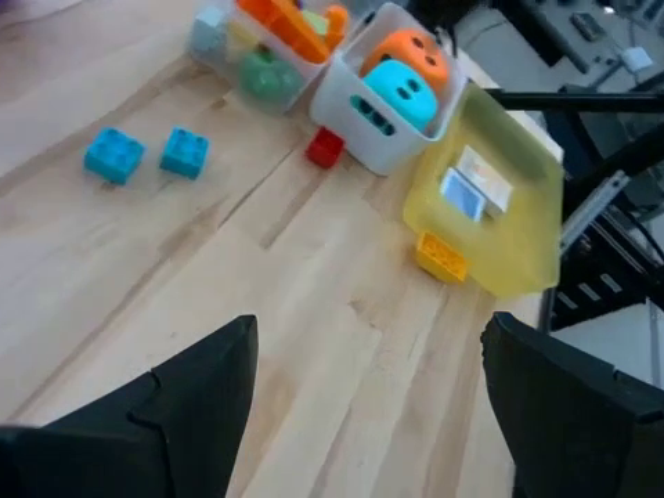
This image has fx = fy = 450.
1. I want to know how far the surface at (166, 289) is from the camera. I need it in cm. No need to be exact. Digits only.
33
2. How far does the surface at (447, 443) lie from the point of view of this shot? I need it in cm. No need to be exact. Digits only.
40
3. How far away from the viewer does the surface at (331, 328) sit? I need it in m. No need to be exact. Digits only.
0.39
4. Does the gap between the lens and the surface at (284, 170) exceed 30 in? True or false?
False
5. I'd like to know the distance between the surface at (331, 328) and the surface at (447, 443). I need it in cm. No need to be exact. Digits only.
15
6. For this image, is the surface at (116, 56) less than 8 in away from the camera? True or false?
False
